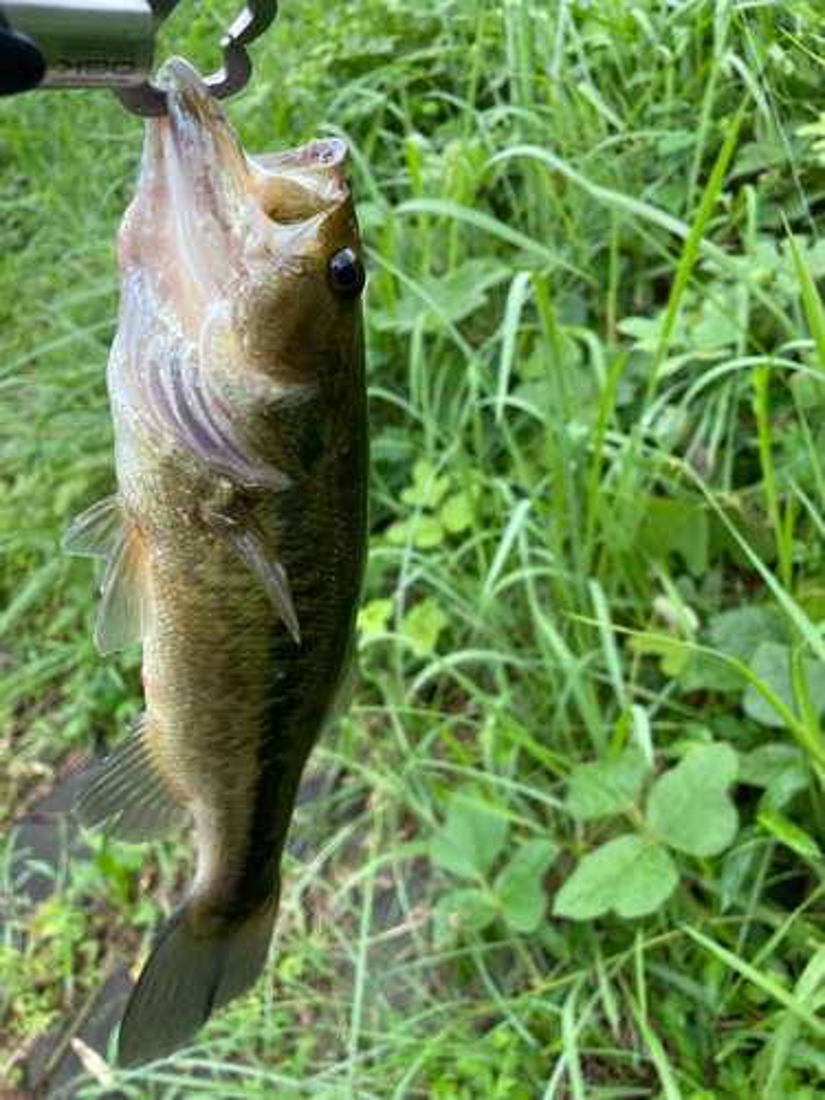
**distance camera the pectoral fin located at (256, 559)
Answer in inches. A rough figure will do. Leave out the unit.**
13

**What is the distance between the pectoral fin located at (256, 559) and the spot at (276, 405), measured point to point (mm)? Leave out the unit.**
49

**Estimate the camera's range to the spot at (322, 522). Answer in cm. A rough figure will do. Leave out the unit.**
36

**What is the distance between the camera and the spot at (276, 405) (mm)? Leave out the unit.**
349

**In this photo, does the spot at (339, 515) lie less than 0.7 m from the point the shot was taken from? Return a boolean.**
True

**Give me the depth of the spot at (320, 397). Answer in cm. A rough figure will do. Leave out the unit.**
35

